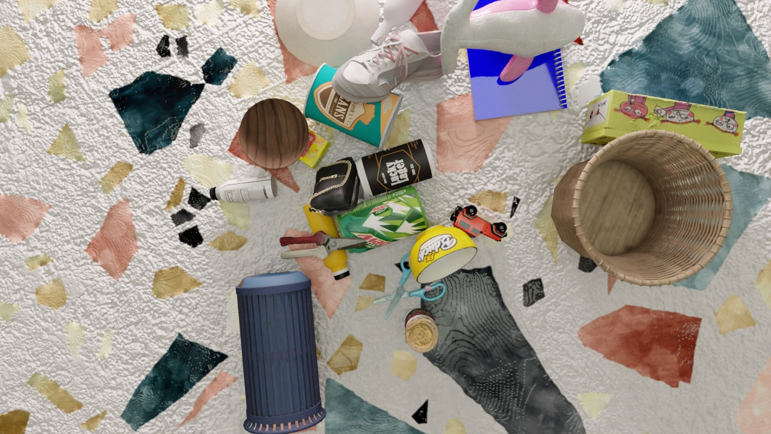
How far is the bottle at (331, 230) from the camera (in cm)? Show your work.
Edge pixels: (308, 204), (338, 279)
Real size across the view ≈ 14.4 cm
Size in pixels = sqrt((338 - 308)^2 + (279 - 204)^2) = 81 px
Focal length ≈ 550 px
Depth = focal length * real size / size in pixels = 550 * 14.4 / 81 = 97.8 cm
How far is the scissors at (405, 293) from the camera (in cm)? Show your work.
Edge pixels: (372, 302), (446, 287)
Real size across the view ≈ 13.5 cm
Size in pixels = sqrt((446 - 372)^2 + (302 - 287)^2) = 76 px
Depth = focal length * real size / size in pixels = 550 * 13.5 / 76 = 97.7 cm
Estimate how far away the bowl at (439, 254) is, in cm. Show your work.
Edge pixels: (412, 274), (471, 237)
Real size across the view ≈ 11.9 cm
Size in pixels = sqrt((471 - 412)^2 + (274 - 237)^2) = 70 px
Depth = focal length * real size / size in pixels = 550 * 11.9 / 70 = 93.5 cm
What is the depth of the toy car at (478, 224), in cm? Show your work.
Edge pixels: (455, 207), (505, 236)
Real size across the view ≈ 10.2 cm
Size in pixels = sqrt((505 - 455)^2 + (236 - 207)^2) = 58 px
Depth = focal length * real size / size in pixels = 550 * 10.2 / 58 = 96.7 cm
